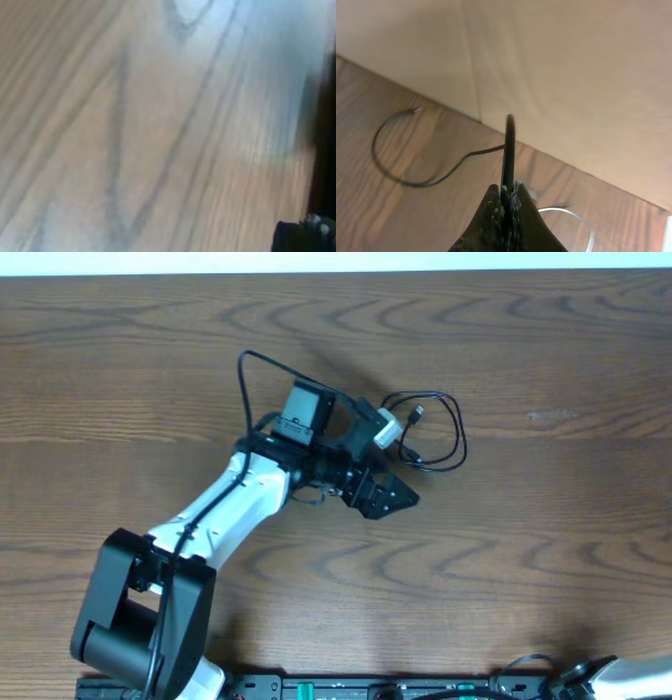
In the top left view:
The camera depth at the surface at (47, 217) is 226 millimeters.
The camera depth at the surface at (48, 248) is 224 millimeters.
The camera depth at the surface at (60, 221) is 232 millimeters.
